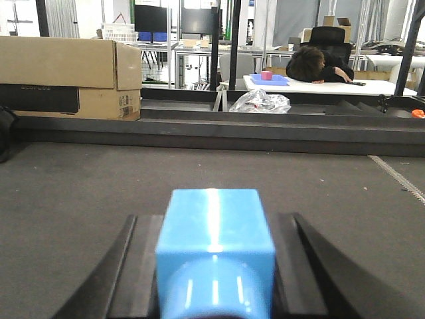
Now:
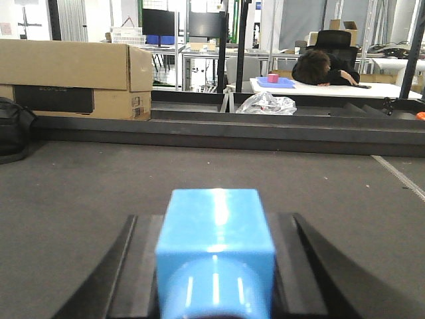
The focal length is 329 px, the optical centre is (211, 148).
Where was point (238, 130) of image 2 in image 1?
[230, 130]
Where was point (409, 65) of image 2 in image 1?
[404, 62]
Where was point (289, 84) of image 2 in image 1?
[284, 81]
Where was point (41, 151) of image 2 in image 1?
[23, 154]
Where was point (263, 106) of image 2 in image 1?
[257, 103]
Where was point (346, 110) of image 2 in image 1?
[341, 108]
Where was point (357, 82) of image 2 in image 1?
[351, 79]
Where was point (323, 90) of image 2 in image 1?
[318, 87]
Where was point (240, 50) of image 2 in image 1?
[233, 46]
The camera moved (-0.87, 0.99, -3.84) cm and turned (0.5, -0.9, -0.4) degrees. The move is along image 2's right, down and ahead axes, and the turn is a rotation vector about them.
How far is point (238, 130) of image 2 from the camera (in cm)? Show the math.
Match in image 1: (230, 130)
Lens distortion: small
With the camera's turn undone = (230, 130) rotated by (-0.5, 0.9, 0.4) degrees = (235, 133)
Parallax in x = 235 - 238 = -3 px, too small to triangulate
Depth by eye ≈ 94.5 cm
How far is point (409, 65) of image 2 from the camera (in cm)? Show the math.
Match in image 1: (404, 62)
Lens distortion: small
With the camera's turn undone = (404, 62) rotated by (-0.5, 0.9, 0.4) degrees = (411, 66)
Parallax in x = 411 - 409 = 2 px, too small to triangulate
Depth by eye ≈ 180.1 cm
